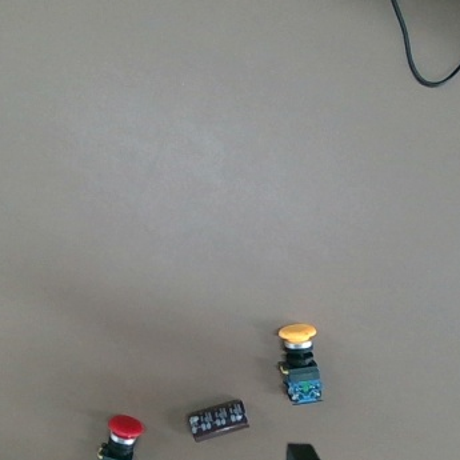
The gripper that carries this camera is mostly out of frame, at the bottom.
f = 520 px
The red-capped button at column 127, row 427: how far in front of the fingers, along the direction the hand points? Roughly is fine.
38cm.
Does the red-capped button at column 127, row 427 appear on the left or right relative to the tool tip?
Left.
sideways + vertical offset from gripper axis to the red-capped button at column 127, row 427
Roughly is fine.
Left 4cm and down 16cm.
